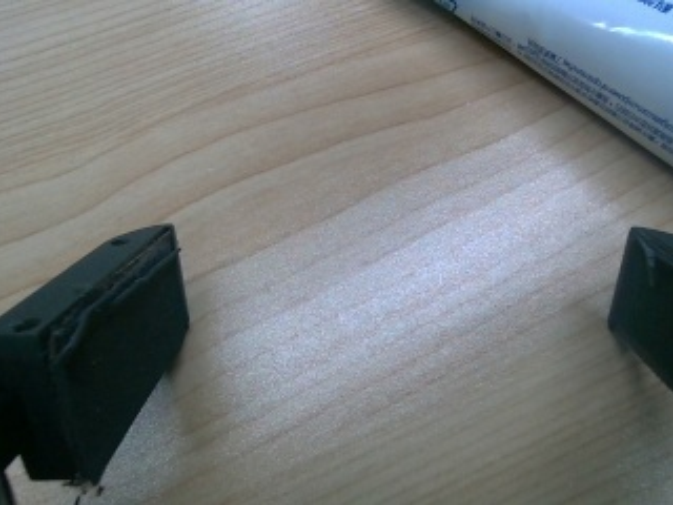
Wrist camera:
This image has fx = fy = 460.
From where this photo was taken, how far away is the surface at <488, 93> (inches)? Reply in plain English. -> 4.8 inches or so.
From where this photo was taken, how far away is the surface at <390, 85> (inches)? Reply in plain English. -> 4.9 inches or so.
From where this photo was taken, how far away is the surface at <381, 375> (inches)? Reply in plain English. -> 3.7 inches or so.
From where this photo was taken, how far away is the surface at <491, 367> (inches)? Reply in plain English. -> 3.7 inches or so.
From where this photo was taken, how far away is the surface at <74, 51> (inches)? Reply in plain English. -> 5.2 inches or so.
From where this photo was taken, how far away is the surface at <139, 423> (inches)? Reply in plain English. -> 3.7 inches or so.
